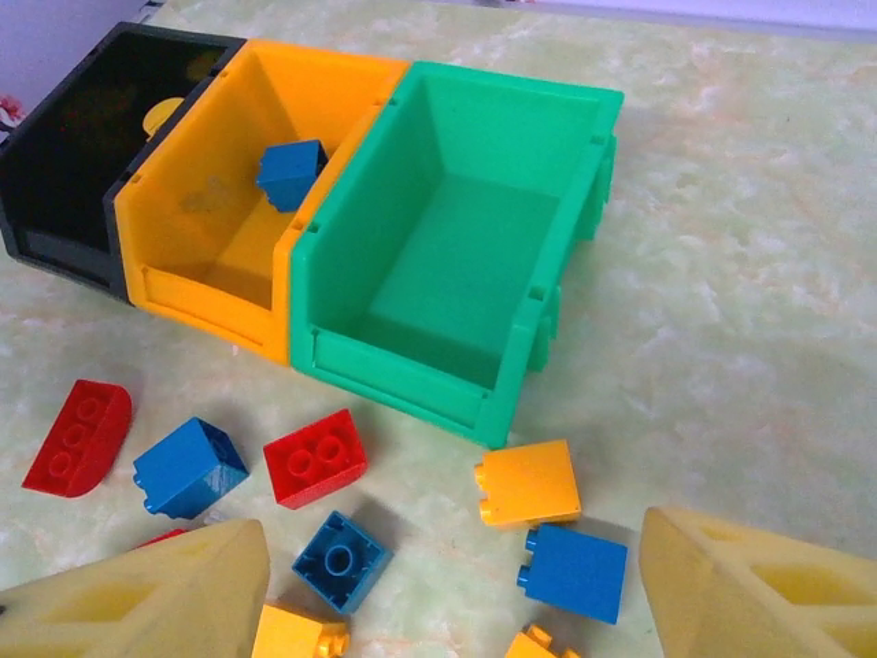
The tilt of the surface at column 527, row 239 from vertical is 90°.
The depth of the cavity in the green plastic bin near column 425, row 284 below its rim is 7.6 centimetres.
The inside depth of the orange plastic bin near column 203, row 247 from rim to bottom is 7.6 centimetres.
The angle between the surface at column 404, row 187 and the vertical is 0°.
